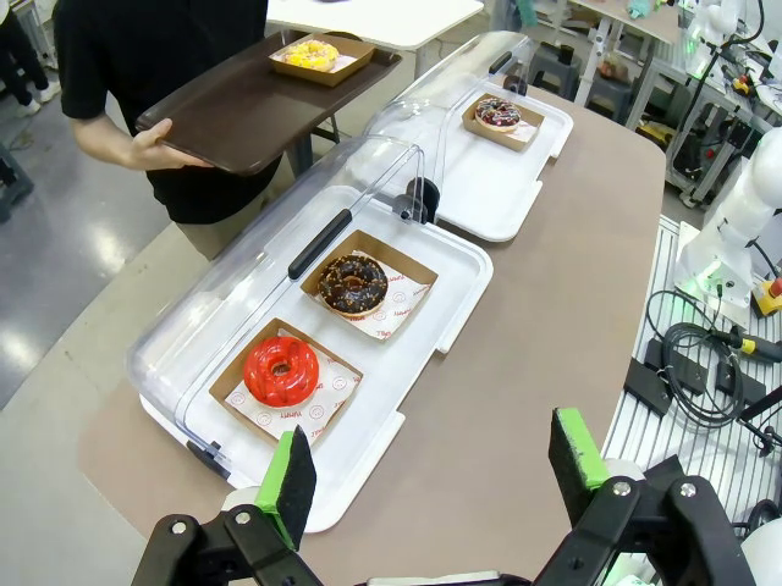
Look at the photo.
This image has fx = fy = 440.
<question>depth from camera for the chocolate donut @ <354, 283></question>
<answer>That's 59.5 cm.</answer>
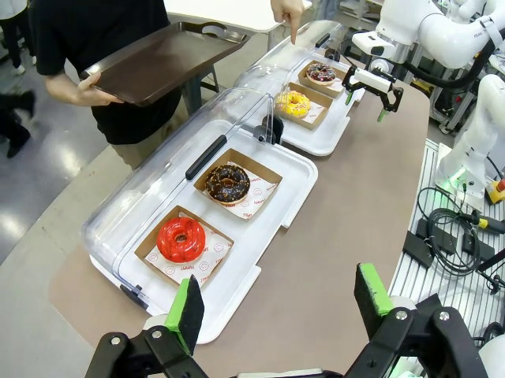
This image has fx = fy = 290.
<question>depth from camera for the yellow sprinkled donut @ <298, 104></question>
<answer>That's 74.3 cm.</answer>
